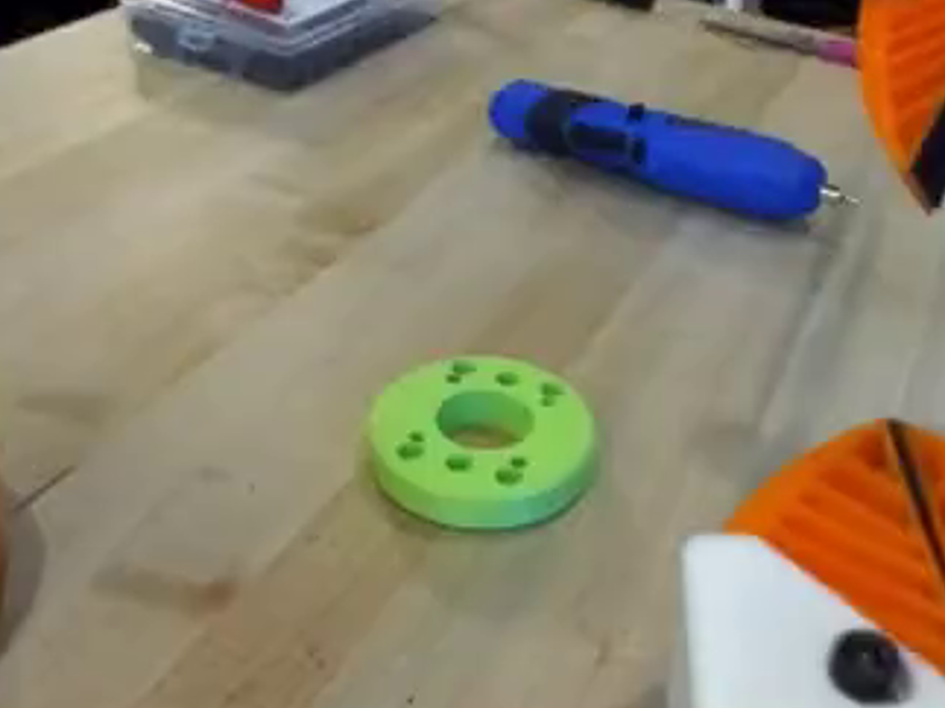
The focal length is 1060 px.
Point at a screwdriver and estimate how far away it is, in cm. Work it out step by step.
Position in the image: (709, 162)
Edges: (491, 100), (846, 201)
Apparent size = sqrt((846 - 491)**2 + (201 - 100)**2) = 369 px
Actual size ~ 22.2 cm
Distance from the camera = focal length * actual size / apparent size = 1060 * 22.2 / 369 = 63.8 cm
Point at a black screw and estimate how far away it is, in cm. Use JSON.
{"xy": [864, 656], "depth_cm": 11.0}
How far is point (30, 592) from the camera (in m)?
0.346
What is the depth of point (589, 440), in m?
0.415
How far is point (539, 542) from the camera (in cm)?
39.2
